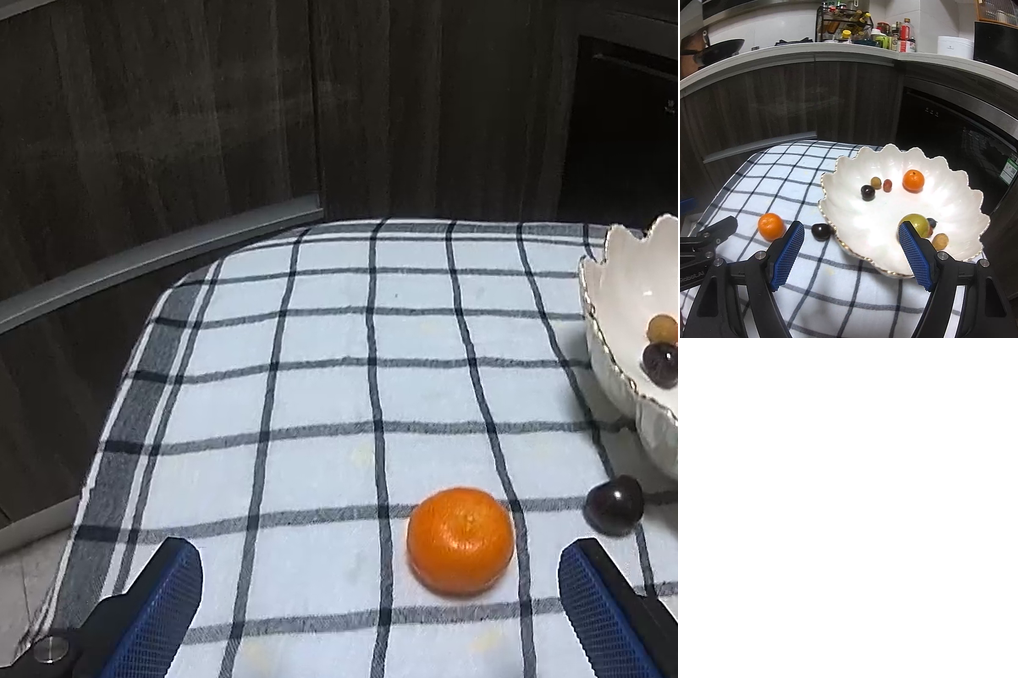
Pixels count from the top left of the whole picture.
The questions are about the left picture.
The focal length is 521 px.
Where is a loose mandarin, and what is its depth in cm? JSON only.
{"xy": [461, 541], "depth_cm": 19.4}
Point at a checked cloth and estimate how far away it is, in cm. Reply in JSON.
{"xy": [302, 677], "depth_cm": 18.2}
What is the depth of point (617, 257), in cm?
30.8
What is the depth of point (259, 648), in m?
0.189
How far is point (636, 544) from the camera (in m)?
0.222
